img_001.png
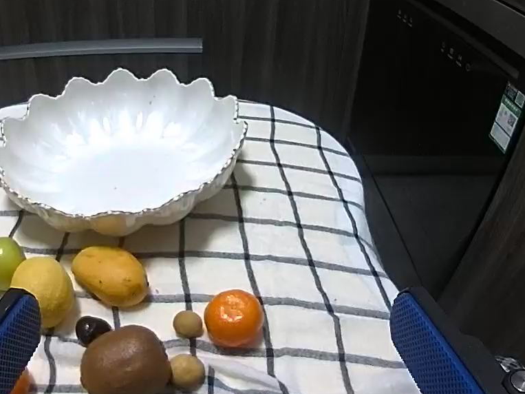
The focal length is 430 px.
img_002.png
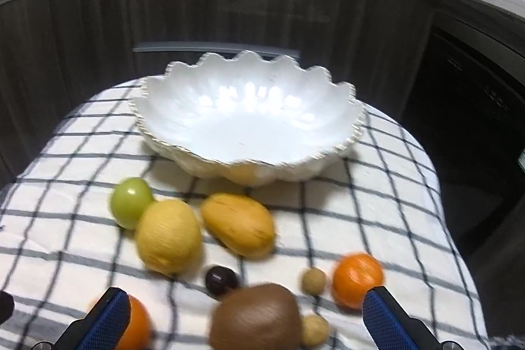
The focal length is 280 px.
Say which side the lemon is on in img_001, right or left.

left

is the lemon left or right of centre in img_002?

left

